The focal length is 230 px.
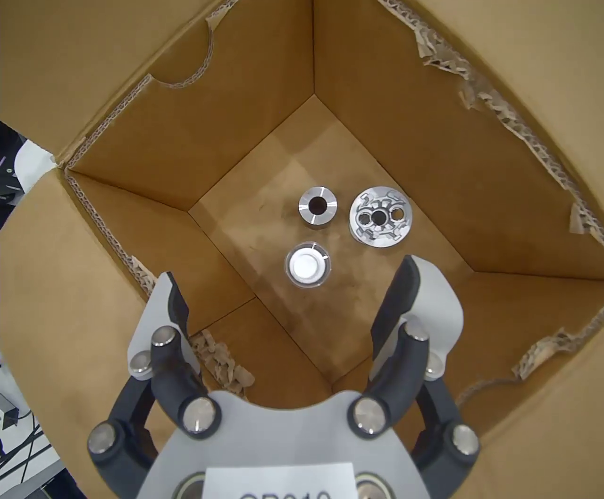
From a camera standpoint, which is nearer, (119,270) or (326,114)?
(119,270)

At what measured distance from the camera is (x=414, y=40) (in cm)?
12.5

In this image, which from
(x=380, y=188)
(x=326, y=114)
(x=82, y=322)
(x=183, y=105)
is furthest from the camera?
(x=326, y=114)

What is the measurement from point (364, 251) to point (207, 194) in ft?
0.67

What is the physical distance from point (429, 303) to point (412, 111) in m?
0.16

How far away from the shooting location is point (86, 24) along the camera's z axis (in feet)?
0.36

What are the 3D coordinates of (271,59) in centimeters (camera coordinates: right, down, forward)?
(-2.0, -16.4, 18.8)

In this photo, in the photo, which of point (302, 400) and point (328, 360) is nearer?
point (302, 400)

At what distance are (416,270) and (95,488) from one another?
228mm

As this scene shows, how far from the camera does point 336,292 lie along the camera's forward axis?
271 mm

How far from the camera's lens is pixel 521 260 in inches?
7.10

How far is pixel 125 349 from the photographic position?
128 millimetres

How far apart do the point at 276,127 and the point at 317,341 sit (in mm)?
263

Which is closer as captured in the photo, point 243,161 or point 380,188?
point 380,188

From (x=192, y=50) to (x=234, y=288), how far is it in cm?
20.2

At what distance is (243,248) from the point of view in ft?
0.93

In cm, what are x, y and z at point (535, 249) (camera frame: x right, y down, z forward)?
(18.3, -0.1, 15.9)

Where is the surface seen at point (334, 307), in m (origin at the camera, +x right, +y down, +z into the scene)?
(0.047, 0.070, 0.271)

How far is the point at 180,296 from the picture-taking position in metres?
0.10

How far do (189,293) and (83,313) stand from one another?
6.2 cm

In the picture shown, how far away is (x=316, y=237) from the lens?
27.2 cm

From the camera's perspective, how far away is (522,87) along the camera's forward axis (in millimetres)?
106

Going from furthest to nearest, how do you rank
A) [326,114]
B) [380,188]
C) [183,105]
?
[326,114] > [380,188] > [183,105]
